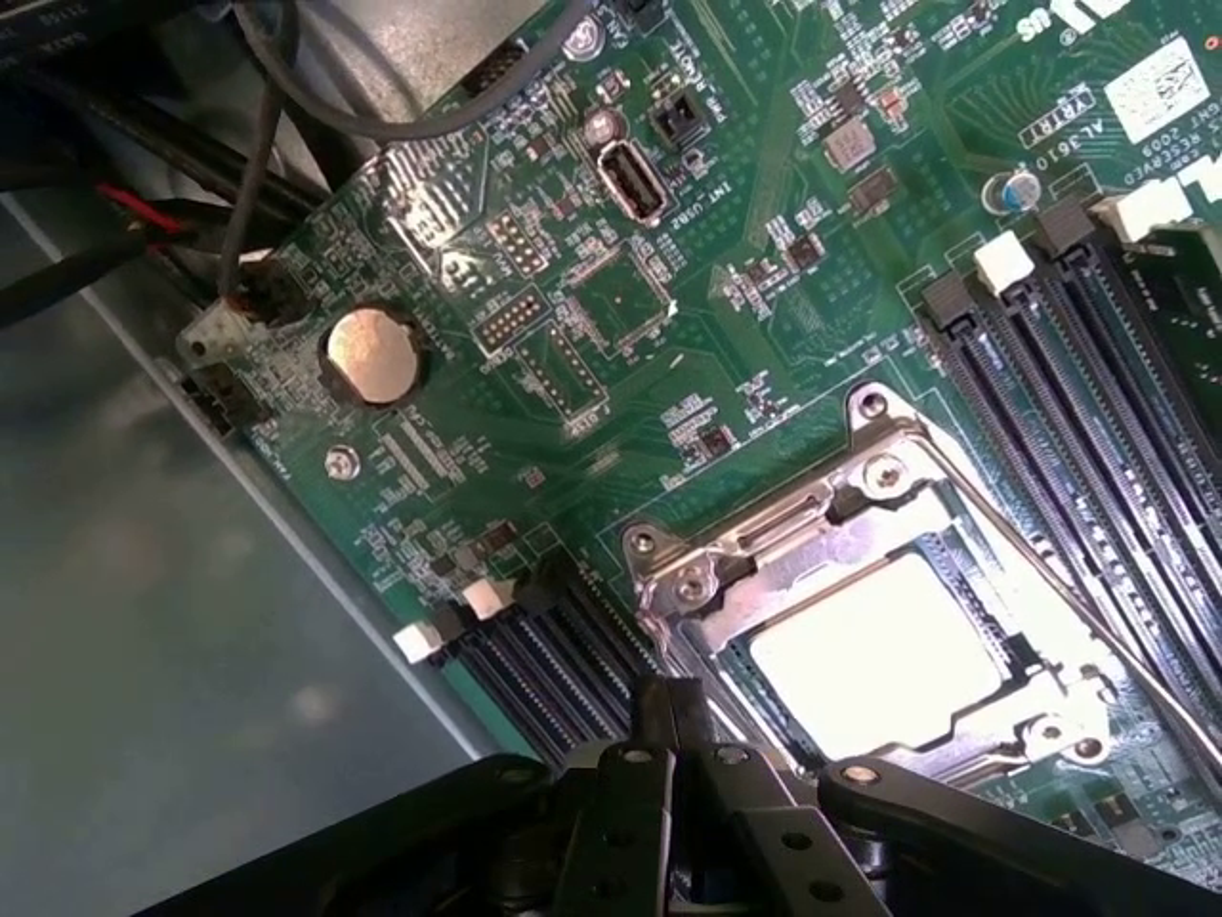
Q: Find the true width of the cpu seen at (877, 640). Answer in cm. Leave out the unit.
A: 4.2
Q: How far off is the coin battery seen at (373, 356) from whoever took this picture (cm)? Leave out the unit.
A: 15.7
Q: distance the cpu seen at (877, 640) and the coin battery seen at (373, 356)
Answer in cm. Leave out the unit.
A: 12.2
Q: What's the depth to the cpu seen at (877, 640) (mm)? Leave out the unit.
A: 159
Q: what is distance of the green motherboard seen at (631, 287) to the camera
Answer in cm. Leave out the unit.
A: 15.0
